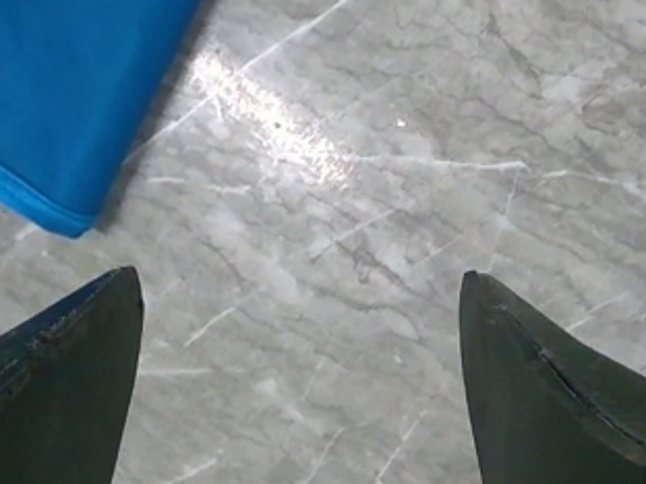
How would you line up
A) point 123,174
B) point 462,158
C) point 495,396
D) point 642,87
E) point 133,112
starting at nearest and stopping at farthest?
point 495,396 → point 642,87 → point 462,158 → point 133,112 → point 123,174

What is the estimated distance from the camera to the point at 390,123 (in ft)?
0.97

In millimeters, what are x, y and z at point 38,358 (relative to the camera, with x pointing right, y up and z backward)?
(-35, -14, -102)

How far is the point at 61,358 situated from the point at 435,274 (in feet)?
0.68

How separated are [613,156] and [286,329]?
141 mm

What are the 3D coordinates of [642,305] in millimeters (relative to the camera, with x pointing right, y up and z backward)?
(109, -21, -278)

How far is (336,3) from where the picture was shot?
0.29 metres

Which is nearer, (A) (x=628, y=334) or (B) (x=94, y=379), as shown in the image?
(B) (x=94, y=379)

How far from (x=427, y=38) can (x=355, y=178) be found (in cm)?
5.8

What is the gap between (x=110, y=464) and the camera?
133 mm

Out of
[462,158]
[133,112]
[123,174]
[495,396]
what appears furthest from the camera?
[123,174]

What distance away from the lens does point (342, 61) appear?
29.8 cm

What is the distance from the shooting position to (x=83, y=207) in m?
0.33

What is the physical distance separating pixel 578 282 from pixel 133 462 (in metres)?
0.21

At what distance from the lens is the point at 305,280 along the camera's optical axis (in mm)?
321

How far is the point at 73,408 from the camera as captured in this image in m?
0.11

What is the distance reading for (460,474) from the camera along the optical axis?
314mm

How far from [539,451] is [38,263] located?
31.2cm

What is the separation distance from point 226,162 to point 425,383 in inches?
4.54

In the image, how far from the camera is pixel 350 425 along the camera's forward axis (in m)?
0.33

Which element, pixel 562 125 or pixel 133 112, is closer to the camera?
pixel 562 125

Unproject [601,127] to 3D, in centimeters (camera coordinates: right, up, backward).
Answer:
(9.3, 3.9, -27.1)
